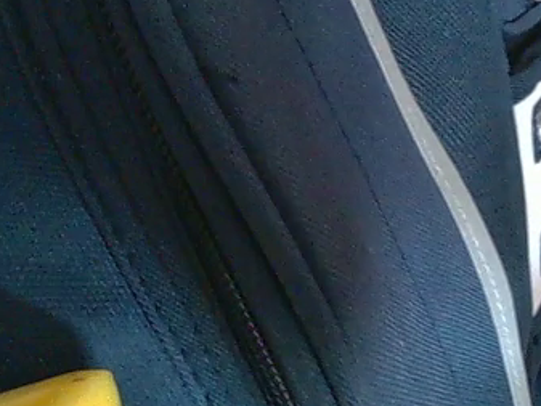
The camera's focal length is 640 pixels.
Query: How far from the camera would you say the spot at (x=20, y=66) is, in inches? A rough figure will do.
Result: 4 inches
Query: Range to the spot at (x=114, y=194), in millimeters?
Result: 97 millimeters
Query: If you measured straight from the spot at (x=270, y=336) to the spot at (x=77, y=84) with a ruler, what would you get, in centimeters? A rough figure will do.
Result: 5 centimeters
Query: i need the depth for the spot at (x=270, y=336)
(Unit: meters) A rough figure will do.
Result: 0.10 meters
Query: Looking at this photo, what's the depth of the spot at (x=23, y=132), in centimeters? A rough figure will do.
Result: 10 centimeters
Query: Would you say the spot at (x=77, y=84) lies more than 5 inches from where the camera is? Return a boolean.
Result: False
